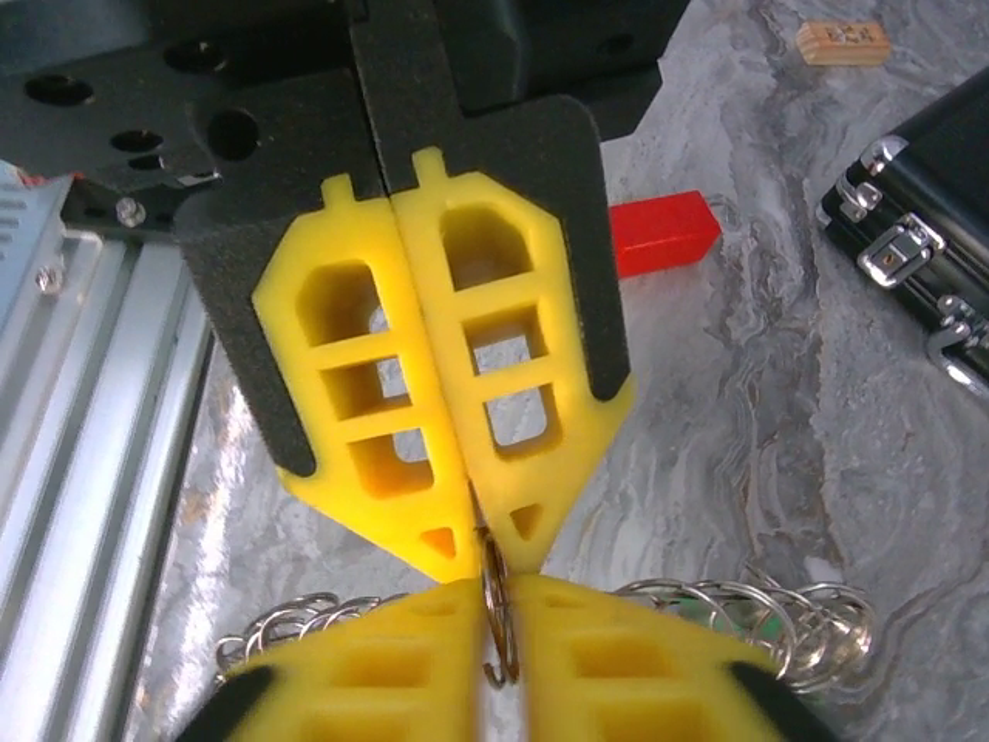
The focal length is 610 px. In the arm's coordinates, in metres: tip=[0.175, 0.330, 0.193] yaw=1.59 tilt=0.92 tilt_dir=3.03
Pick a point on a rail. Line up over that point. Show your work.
Rail: at (93, 387)
Going straight down, the gripper lands at: (437, 651)
Error right in the picture: about -0.161 m
Error up in the picture: about 0.113 m
Picture right, in the arm's axes = (cos(yaw), sin(yaw)) = (cos(1.59), sin(1.59)) = (-0.019, 1.000)
Picture up, in the arm's axes = (-sin(yaw), cos(yaw)) = (-1.000, -0.019)
Move = error right * picture right + error up * picture up = -0.161 * (-0.019, 1.000) + 0.113 * (-1.000, -0.019) = (-0.110, -0.163) m
Goal = tip + move = (0.175, 0.330) + (-0.110, -0.163) = (0.065, 0.167) m
Distance to move = sqrt((-0.110)^2 + (-0.163)^2) = 0.197 m
Lined up already (within 0.02 m)? 0.197 >= 0.02, so no
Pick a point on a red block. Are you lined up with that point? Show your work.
Red block: at (665, 232)
Going straight down, the gripper lands at: (437, 651)
Error right in the picture: about 0.112 m
Error up in the picture: about 0.196 m
Picture right, in the arm's axes = (cos(yaw), sin(yaw)) = (cos(1.59), sin(1.59)) = (-0.019, 1.000)
Picture up, in the arm's axes = (-sin(yaw), cos(yaw)) = (-1.000, -0.019)
Move = error right * picture right + error up * picture up = 0.112 * (-0.019, 1.000) + 0.196 * (-1.000, -0.019) = (-0.198, 0.108) m
Goal = tip + move = (0.175, 0.330) + (-0.198, 0.108) = (-0.023, 0.438) m
Distance to move = sqrt((-0.198)^2 + 0.108^2) = 0.226 m
Lined up (within 0.02 m)? 0.226 >= 0.02, so no
